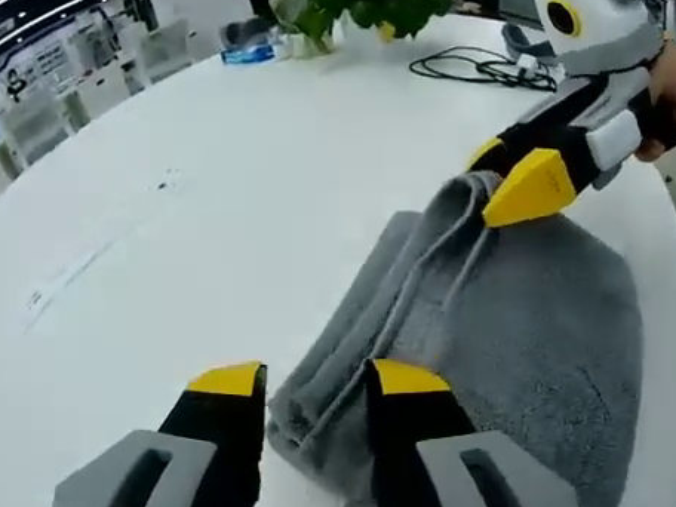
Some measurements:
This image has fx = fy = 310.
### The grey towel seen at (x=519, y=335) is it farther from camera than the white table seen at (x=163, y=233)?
No

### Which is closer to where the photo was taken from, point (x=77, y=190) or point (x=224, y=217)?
point (x=224, y=217)

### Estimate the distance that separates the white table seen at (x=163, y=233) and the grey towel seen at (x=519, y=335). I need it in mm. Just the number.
292

